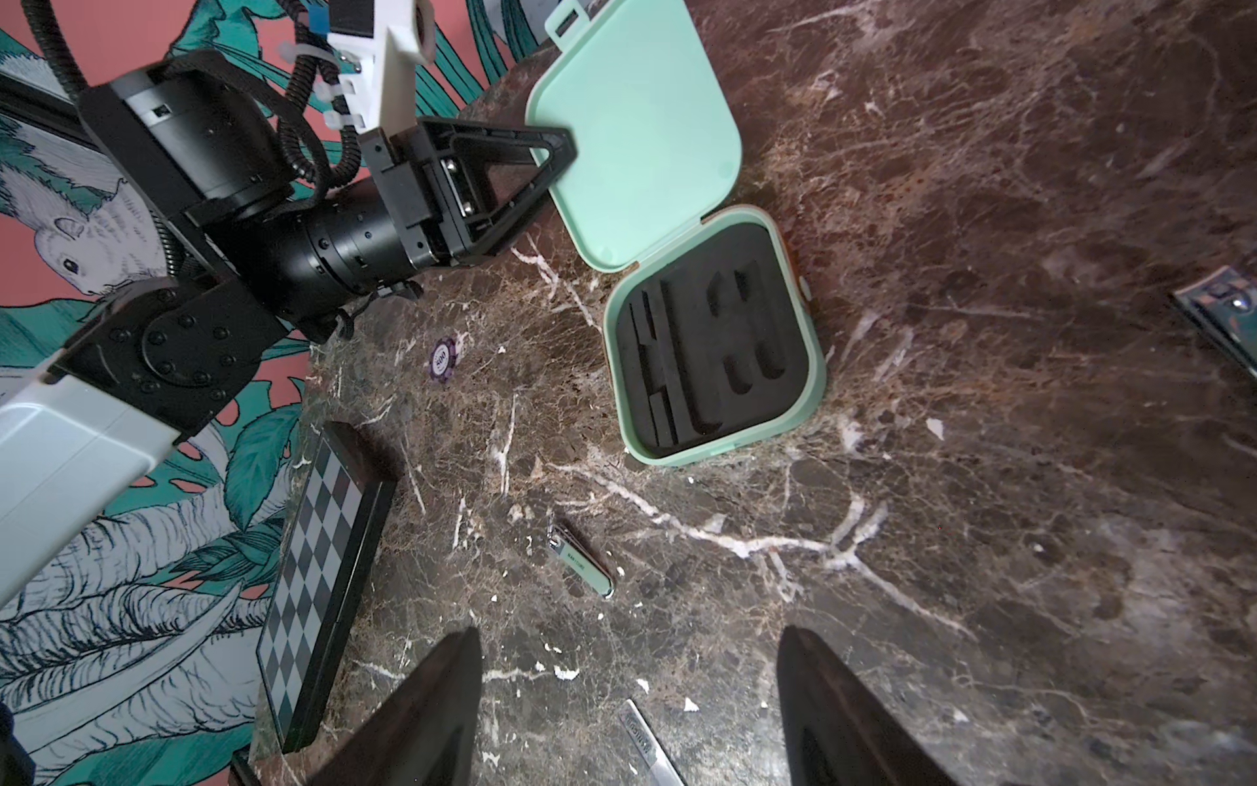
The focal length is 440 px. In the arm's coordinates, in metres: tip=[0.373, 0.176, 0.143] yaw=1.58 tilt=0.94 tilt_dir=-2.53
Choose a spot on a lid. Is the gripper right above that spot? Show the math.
Lid: at (639, 136)
Where the gripper would land: (806, 594)
Error right in the picture ≈ -0.043 m
Error up in the picture ≈ 0.205 m
Picture right, in the arm's axes = (cos(yaw), sin(yaw)) = (cos(1.58), sin(1.58)) = (-0.009, 1.000)
Picture up, in the arm's axes = (-sin(yaw), cos(yaw)) = (-1.000, -0.009)
Move = error right × picture right + error up × picture up = -0.043 × (-0.009, 1.000) + 0.205 × (-1.000, -0.009) = (-0.205, -0.045) m
Goal = tip + move = (0.373, 0.176) + (-0.205, -0.045) = (0.168, 0.131) m
Distance to move = √((-0.205)² + (-0.045)²) = 0.210 m
Lined up (within 0.02 m)? 0.210 ≥ 0.02, so no
